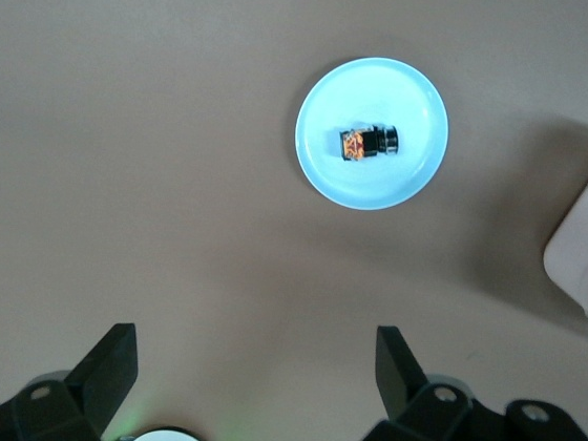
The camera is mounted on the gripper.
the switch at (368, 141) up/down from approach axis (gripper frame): up by 96 millimetres
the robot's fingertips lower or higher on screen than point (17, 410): higher
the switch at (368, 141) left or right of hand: right
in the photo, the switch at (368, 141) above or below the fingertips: above
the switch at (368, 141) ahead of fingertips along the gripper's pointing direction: 331 millimetres
